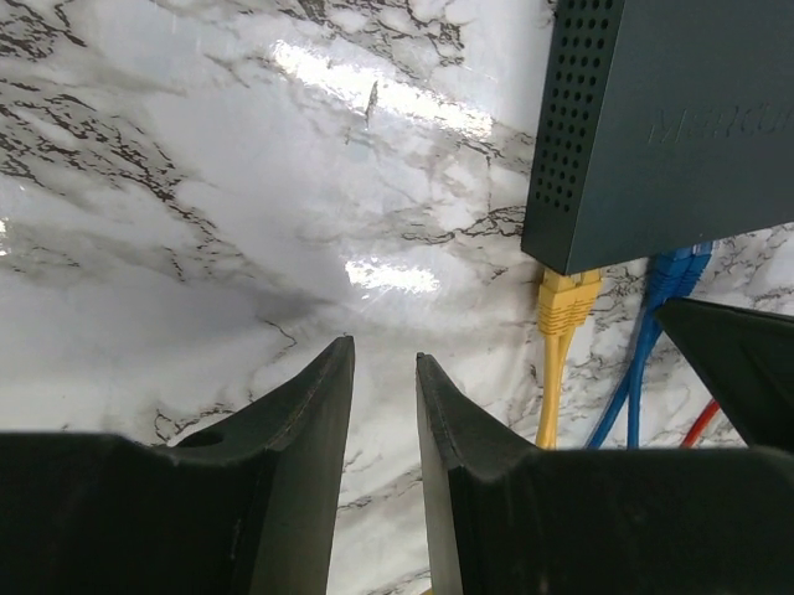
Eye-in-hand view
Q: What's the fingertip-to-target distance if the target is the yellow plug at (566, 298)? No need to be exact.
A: Around 9 cm
